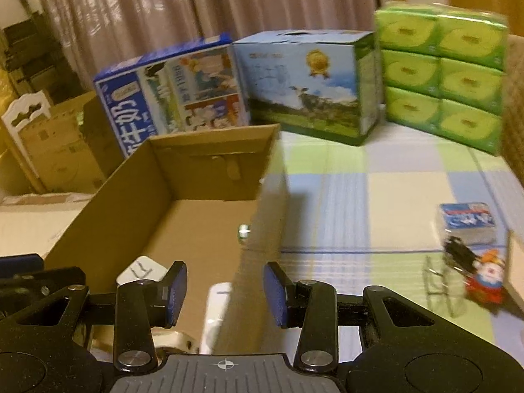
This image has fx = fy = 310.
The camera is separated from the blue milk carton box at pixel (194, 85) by 22.2 inches.
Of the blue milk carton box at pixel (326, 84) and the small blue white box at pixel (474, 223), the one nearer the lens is the small blue white box.
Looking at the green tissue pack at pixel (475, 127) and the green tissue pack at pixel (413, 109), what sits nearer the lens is the green tissue pack at pixel (475, 127).
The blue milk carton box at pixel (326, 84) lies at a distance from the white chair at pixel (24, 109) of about 56.6 inches.
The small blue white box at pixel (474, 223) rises 1.2 inches from the table.
